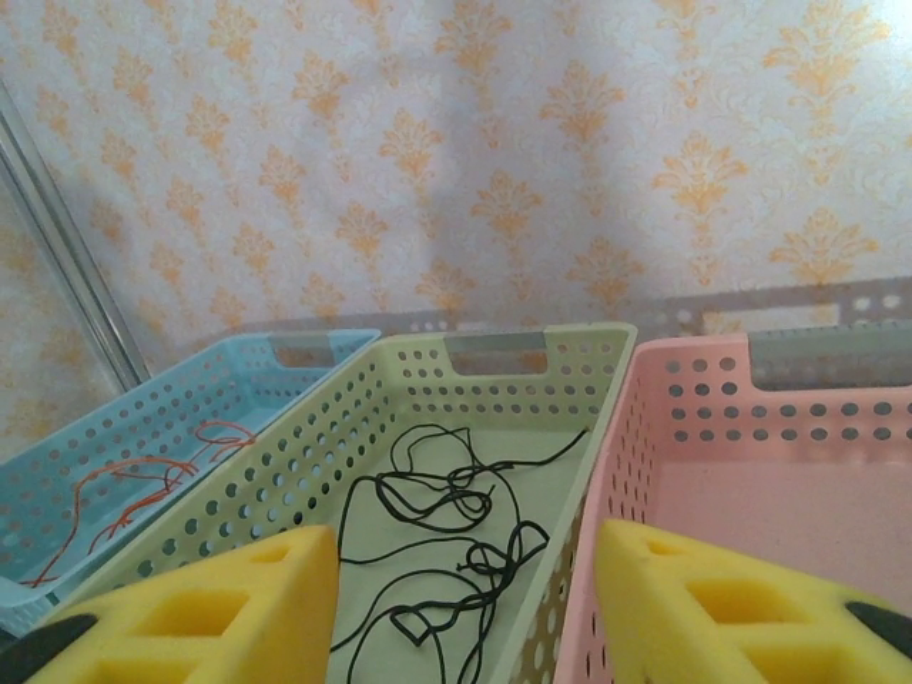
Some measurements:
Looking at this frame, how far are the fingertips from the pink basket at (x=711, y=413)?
280 mm
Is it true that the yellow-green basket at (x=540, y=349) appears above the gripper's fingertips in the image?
yes
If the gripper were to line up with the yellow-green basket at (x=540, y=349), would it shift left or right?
right
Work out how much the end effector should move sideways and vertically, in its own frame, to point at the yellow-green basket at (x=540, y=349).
right: 54 mm / down: 105 mm
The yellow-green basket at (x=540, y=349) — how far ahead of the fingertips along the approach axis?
277 mm
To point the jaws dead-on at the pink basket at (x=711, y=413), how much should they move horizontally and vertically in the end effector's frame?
right: 149 mm / down: 113 mm
